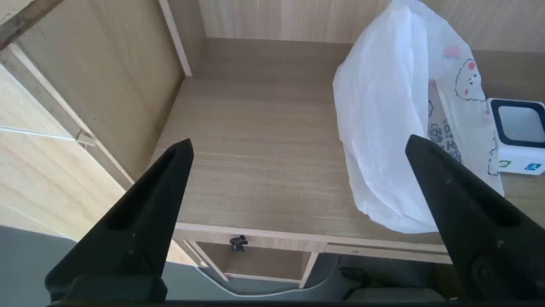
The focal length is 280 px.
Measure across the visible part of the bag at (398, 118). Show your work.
Real size ≈ 23.1 cm
Endpoints: (339, 132), (485, 100)
Size in pixels = √((485 - 339)² + (132 - 100)²) = 149 px
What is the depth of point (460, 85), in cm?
46.6
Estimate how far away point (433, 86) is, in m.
0.511
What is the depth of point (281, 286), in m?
1.036
